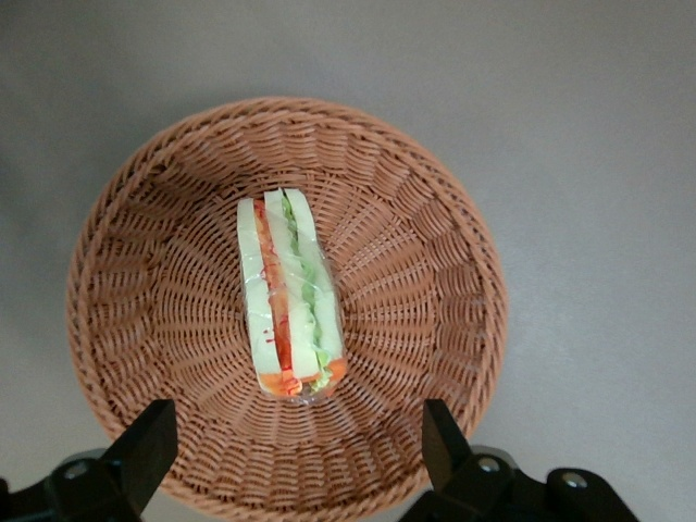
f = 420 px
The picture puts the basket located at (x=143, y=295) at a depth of 317 millimetres.
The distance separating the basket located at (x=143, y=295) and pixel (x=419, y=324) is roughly 209 millimetres.
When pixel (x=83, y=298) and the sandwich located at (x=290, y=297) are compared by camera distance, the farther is pixel (x=83, y=298).
